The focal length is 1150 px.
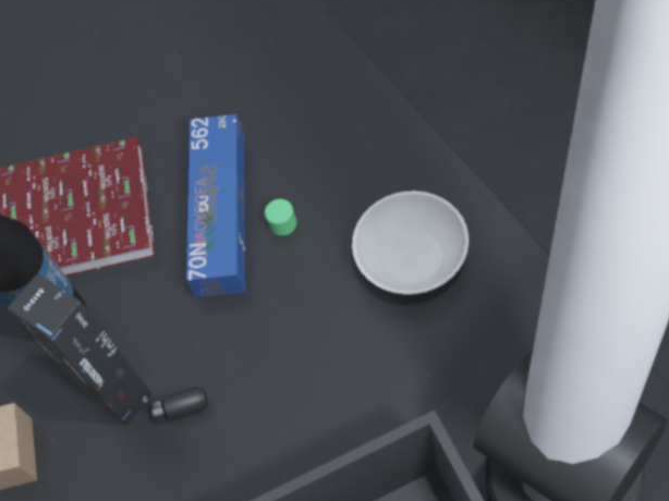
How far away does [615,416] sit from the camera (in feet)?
2.46

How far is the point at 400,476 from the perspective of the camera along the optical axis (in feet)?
3.13

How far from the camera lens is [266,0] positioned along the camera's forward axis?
49.56 inches

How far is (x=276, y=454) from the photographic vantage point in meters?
1.01

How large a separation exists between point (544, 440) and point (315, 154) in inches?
17.86

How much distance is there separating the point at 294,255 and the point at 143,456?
0.776ft

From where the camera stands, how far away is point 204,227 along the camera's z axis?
42.84 inches

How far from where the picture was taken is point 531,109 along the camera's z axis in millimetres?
2012

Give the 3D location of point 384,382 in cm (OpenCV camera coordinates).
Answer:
(4.5, 11.9, 103.0)

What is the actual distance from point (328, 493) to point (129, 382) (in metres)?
0.21

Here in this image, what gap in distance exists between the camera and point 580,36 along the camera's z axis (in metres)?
2.07

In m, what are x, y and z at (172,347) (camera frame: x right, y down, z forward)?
(-0.151, 0.091, 1.075)

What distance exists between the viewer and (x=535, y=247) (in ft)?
3.52

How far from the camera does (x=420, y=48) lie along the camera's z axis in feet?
6.91

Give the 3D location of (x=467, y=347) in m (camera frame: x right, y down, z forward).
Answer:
(0.121, 0.088, 1.035)

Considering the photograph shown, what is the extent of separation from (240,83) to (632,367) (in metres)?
0.64
